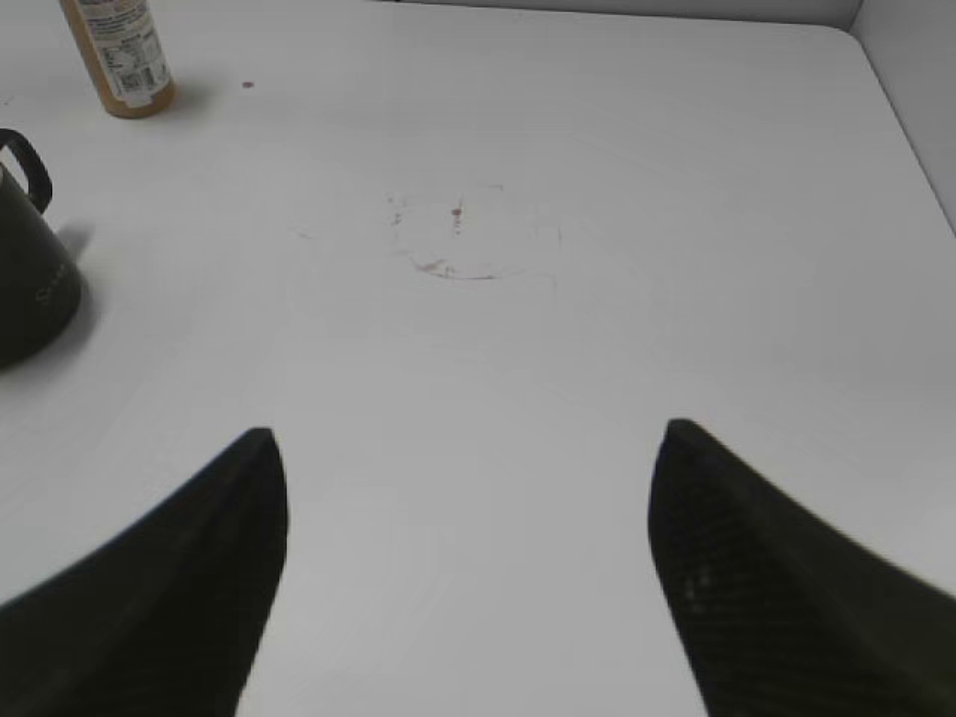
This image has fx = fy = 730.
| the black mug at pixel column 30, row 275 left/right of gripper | left |
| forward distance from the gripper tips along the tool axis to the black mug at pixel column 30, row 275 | 24.9 cm |
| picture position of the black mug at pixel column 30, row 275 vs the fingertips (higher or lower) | higher |
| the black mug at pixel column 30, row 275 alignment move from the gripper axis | left by 21.4 cm, down by 5.2 cm |
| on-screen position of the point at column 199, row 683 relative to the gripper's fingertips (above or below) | below |
